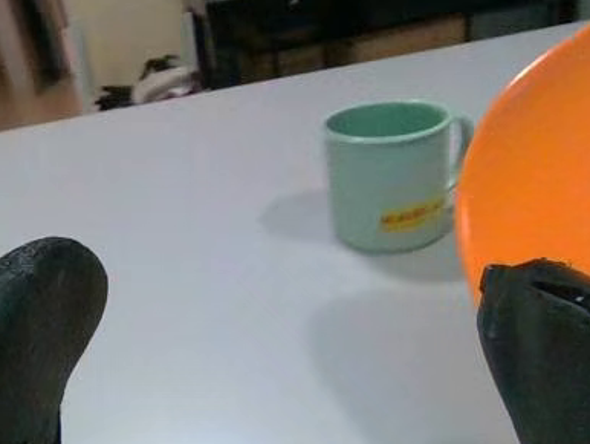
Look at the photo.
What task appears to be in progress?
The gripper appears to be handling an orange, rounded object near a mug.
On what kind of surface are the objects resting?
The mug rests on a smooth, white tabletop in what appears to be an indoor room.
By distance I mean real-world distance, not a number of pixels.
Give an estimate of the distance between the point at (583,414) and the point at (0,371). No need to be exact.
7 cm
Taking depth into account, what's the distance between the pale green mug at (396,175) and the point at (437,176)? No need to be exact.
3 cm
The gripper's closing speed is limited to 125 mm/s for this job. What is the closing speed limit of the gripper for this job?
The closing speed of the gripper is limited to 125 mm/s.
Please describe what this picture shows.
The picture shows a pale green mug with a yellow label on a white surface, an orange object with a curved edge at the right, and two dark gripper fingers in the foreground.
